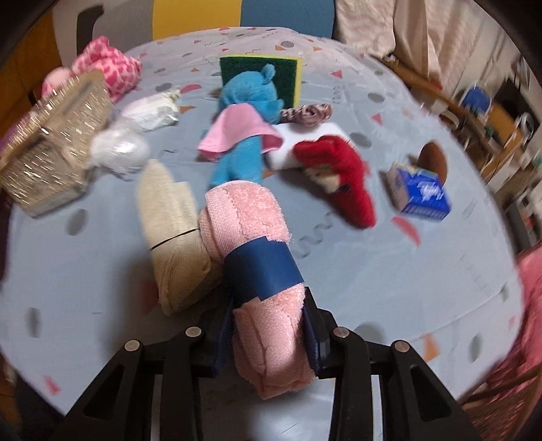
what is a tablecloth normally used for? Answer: it covers a table to protect it and make it look nice.
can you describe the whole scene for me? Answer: a black gripper is reaching over a table with a patterned, flowery covering. a fuzzy pink roll with a dark blue band is between its fingers, with a beige roll beside it. a mix of colourful items is scattered further back, and the background is blurry.
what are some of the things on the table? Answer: rolled cloths, soft-looking items, a small box
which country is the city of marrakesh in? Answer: marrakesh is in morocco.
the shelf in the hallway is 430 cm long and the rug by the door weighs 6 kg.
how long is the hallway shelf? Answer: the hallway shelf is 430 cm long.
From where this photo was taken, how far away is the rolled pink towel at x=251, y=237? Answer: Around 10.7 cm
